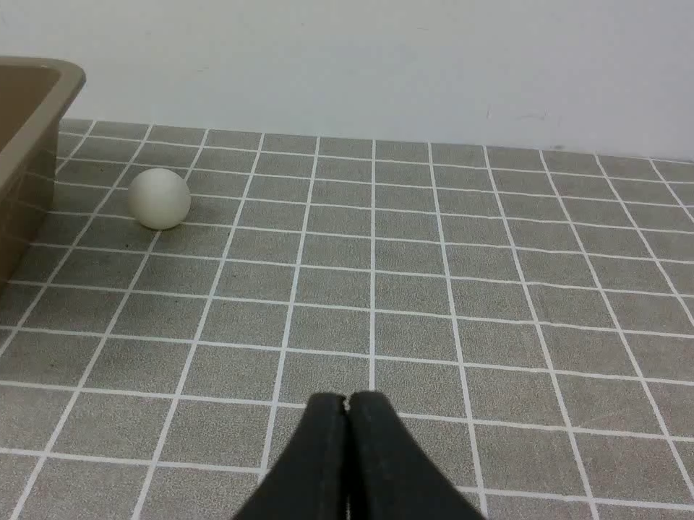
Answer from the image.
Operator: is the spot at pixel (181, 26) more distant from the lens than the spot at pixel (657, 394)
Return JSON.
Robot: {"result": true}
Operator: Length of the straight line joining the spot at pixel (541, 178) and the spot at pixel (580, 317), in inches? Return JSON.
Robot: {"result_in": 8}
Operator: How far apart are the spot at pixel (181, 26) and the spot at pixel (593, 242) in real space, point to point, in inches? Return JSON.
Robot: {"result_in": 15}
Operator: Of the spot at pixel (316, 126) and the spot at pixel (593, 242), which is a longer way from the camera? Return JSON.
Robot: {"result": "spot at pixel (316, 126)"}
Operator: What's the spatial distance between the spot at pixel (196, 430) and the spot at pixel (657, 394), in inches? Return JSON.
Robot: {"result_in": 10}
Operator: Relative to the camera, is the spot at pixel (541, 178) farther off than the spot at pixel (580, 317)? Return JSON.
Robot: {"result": true}
